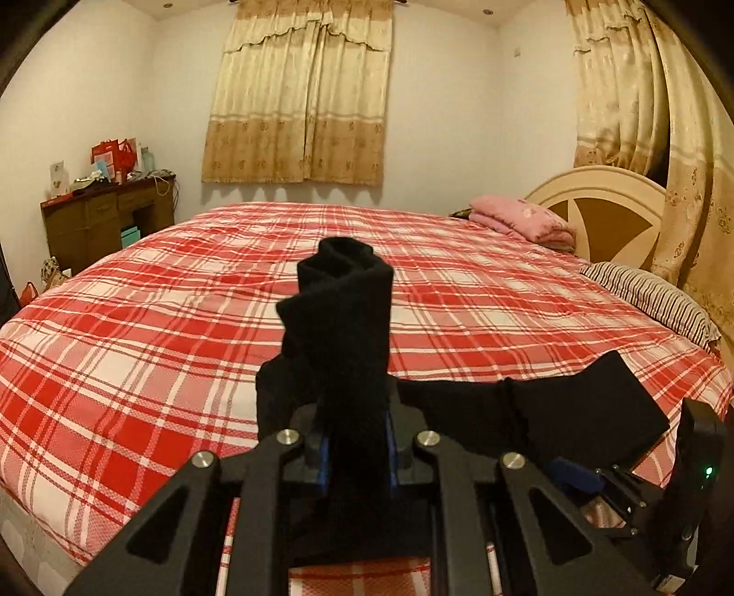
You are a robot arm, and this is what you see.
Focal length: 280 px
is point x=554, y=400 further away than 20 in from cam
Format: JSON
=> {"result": false}
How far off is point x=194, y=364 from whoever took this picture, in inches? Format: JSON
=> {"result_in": 9.3}
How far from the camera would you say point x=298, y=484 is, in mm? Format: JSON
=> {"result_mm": 66}
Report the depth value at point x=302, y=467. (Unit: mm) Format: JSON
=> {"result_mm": 71}
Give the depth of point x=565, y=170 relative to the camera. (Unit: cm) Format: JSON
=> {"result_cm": 116.6}
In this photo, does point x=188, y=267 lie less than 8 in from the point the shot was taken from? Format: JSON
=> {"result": false}
